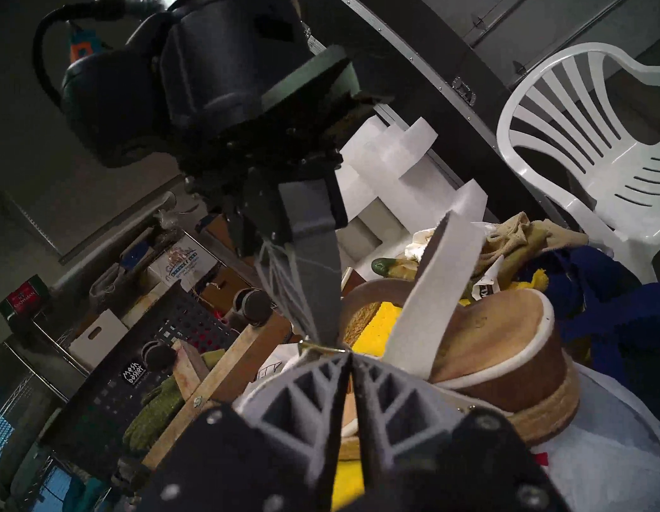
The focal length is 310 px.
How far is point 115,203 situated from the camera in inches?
98.42

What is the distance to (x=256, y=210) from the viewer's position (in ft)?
0.463

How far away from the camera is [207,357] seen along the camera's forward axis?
549 millimetres

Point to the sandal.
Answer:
(504,348)

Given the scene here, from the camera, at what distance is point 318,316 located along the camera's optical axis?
14.1 centimetres

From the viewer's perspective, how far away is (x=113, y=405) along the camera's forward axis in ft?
1.983

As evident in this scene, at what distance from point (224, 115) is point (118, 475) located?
47.2 centimetres

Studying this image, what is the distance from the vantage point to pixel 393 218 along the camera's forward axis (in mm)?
1223

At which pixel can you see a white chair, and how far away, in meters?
(633, 147), 0.777 meters

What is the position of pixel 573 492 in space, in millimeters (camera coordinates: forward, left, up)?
(106, -111, -109)

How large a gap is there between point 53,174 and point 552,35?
163.24 inches

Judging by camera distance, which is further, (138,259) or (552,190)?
(138,259)

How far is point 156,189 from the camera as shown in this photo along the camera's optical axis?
2.787 meters

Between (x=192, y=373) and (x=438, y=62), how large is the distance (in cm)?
117.1

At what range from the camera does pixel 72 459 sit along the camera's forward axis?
51.3cm

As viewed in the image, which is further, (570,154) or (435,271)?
(570,154)

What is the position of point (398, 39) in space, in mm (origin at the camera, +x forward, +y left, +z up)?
(923, -210, 692)

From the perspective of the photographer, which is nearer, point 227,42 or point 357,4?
point 227,42

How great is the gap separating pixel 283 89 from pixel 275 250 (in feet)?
0.226
